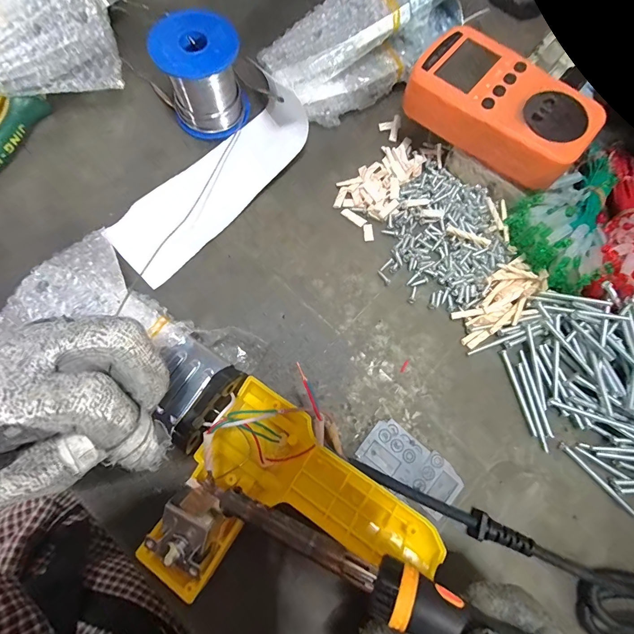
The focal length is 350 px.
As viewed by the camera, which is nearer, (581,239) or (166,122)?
(581,239)

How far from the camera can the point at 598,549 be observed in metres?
0.227

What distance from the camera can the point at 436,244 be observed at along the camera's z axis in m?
0.279

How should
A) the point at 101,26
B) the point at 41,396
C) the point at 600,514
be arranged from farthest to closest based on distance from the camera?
the point at 101,26
the point at 600,514
the point at 41,396

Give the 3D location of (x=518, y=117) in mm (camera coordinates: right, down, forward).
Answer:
(134, -133, 233)

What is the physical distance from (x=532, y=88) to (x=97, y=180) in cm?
33.6

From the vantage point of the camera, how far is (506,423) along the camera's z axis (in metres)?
0.250

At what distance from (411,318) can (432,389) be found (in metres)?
0.055

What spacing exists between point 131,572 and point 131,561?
0.015m

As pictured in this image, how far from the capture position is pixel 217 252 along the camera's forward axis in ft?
0.904

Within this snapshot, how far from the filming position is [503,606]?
0.150m

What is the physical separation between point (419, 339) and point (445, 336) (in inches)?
0.76

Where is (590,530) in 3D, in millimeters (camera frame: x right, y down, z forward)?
(180, 140, 230)

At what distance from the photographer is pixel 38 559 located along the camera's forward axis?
319 mm

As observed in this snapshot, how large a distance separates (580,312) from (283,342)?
0.703 feet

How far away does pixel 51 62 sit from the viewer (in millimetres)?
268

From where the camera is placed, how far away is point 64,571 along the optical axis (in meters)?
0.311

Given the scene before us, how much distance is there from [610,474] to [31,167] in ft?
1.622

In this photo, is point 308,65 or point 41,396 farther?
point 308,65

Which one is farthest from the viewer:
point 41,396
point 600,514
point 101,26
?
point 101,26

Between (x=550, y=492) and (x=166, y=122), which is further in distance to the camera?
(x=166, y=122)

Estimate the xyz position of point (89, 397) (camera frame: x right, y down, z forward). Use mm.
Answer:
(-81, 29, 125)

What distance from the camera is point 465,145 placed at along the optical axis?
258 millimetres
